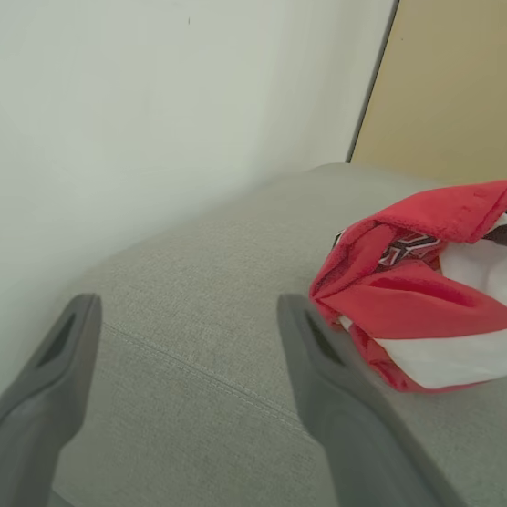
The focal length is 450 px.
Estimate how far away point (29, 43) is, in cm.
42.2
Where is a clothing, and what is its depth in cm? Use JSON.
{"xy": [448, 303], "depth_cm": 29.7}
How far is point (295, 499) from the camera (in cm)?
30.6
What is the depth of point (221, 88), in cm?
74.3
